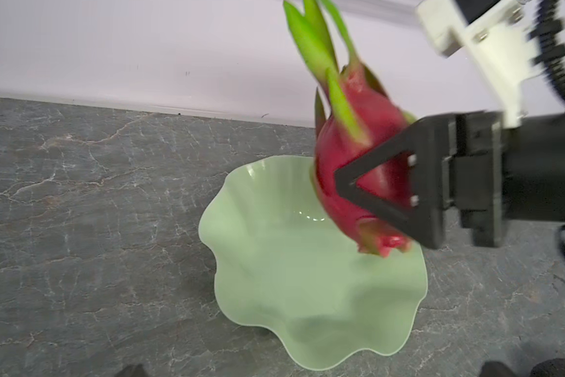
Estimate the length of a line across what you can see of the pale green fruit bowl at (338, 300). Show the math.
True size ≈ 21.3 cm
Opposite edges: (216, 195), (402, 345)
Size in the image = √((402 - 216)² + (345 - 195)²) = 239 px
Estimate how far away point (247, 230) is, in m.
0.350
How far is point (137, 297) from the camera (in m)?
0.307
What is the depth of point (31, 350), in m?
0.260
